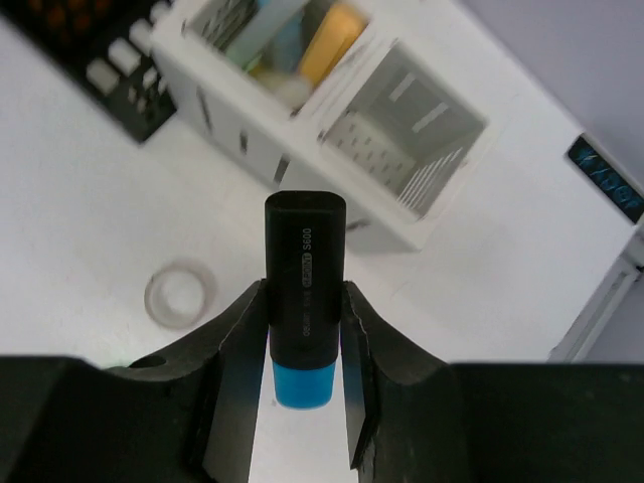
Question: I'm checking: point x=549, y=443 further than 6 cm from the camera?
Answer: no

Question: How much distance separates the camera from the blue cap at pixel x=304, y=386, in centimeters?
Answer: 13.6 cm

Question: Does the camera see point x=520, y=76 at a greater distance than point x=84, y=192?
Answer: yes

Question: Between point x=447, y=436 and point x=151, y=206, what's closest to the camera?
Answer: point x=447, y=436

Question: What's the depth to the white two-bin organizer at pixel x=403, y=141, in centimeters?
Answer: 36.8 cm

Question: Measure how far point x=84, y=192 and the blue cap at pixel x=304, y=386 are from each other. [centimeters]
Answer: 29.5 cm

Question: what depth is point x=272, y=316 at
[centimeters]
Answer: 13.0 cm

